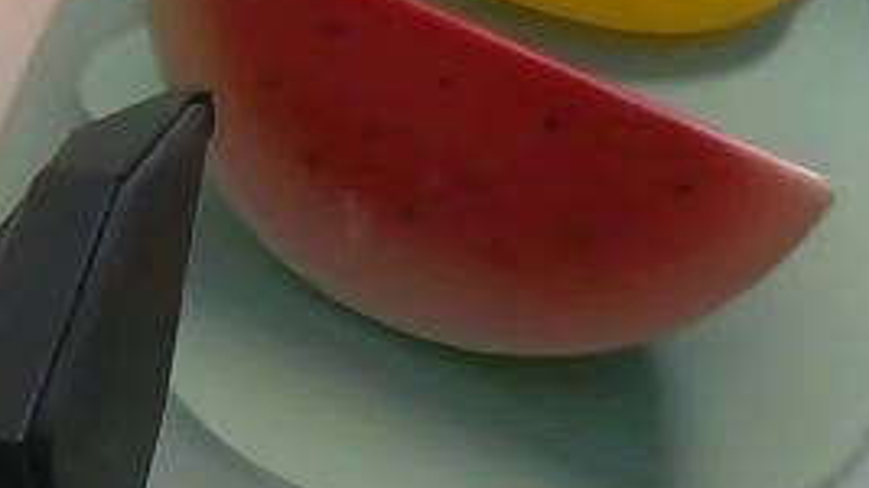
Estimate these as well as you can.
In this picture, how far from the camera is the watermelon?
22.1 cm
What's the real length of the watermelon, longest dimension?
11.2 cm
